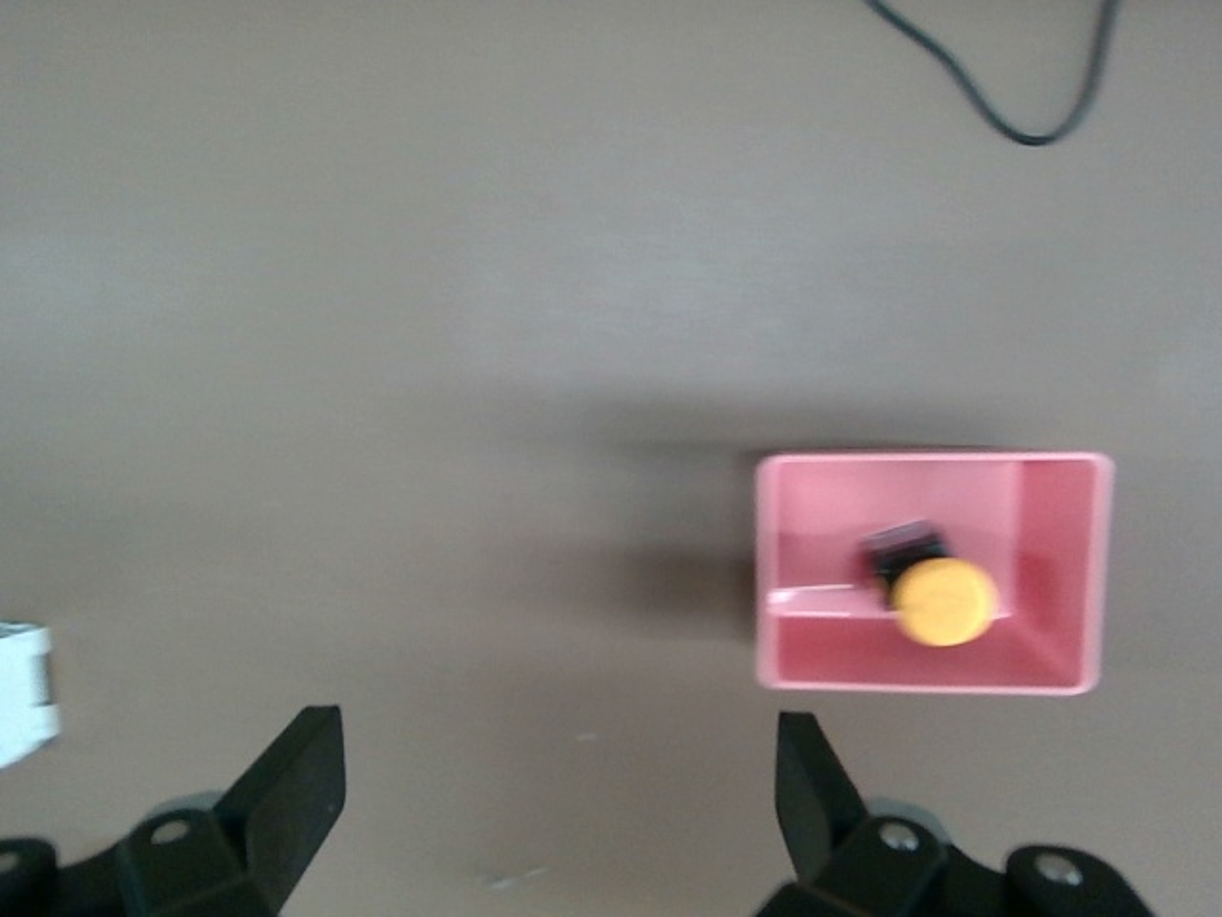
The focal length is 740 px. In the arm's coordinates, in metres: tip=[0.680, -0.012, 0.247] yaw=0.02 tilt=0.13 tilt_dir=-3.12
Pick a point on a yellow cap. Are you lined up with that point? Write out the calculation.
Yellow cap: at (944, 597)
Spot straight below the gripper: (649, 517)
Gap right in the picture ~ 0.132 m
Gap up in the picture ~ -0.018 m
Picture right, in the arm's axes = (cos(yaw), sin(yaw)) = (cos(0.02), sin(0.02)) = (1.000, 0.020)
Picture up, in the arm's axes = (-sin(yaw), cos(yaw)) = (-0.020, 1.000)
Move = gap right * picture right + gap up * picture up = 0.132 * (1.000, 0.020) + (-0.018) * (-0.020, 1.000) = (0.132, -0.015) m
New position = tip + move = (0.680, -0.012) + (0.132, -0.015) = (0.812, -0.027) m
Length of the move = sqrt(0.132**2 + (-0.015)**2) = 0.133 m
Lined up (within 0.02 m)? 0.133 >= 0.02, so no
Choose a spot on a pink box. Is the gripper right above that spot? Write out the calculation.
Pink box: at (1020, 514)
Spot straight below the gripper: (649, 517)
Gap right in the picture ~ 0.194 m
Gap up in the picture ~ 0.002 m
Picture right, in the arm's axes = (cos(yaw), sin(yaw)) = (cos(0.02), sin(0.02)) = (1.000, 0.020)
Picture up, in the arm's axes = (-sin(yaw), cos(yaw)) = (-0.020, 1.000)
Move = gap right * picture right + gap up * picture up = 0.194 * (1.000, 0.020) + 0.002 * (-0.020, 1.000) = (0.194, 0.006) m
New position = tip + move = (0.680, -0.012) + (0.194, 0.006) = (0.874, -0.006) m
Length of the move = sqrt(0.194**2 + 0.006**2) = 0.194 m
Lined up (within 0.02 m)? 0.194 >= 0.02, so no
